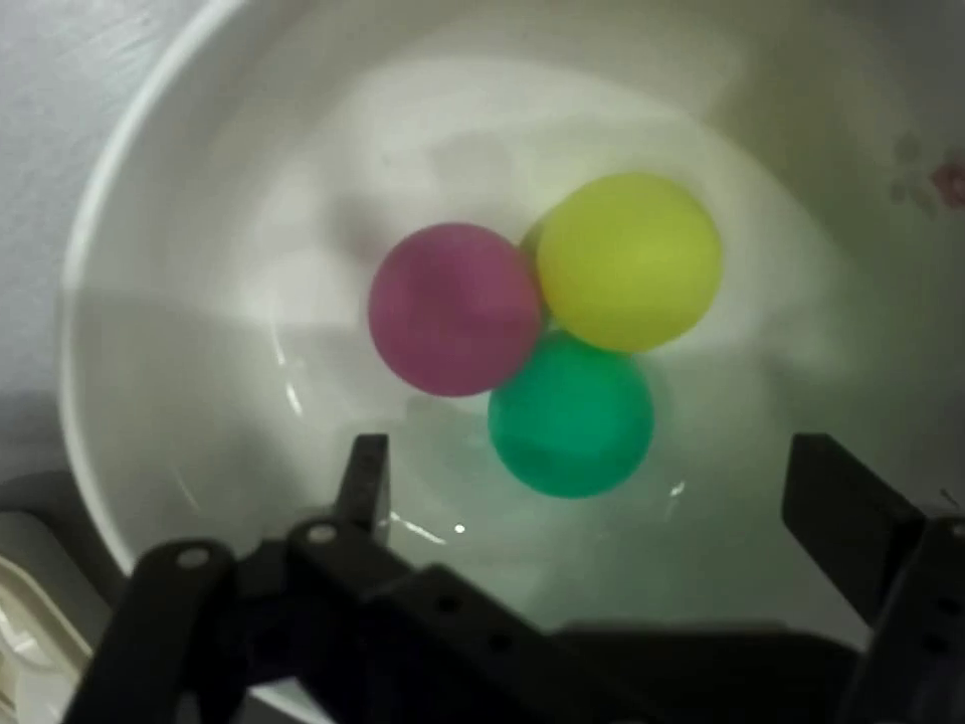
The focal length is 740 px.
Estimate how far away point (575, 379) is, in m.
0.17
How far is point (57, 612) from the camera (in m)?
0.19
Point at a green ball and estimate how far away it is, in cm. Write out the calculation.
Location: (570, 415)
Endpoints: (520, 370), (634, 471)
Apparent size = sqrt((634 - 520)**2 + (471 - 370)**2) = 152 px
Physical size ~ 3.7 cm
Distance = focal length * physical size / apparent size = 740 * 3.7 / 152 = 18.0 cm
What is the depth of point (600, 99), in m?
0.16
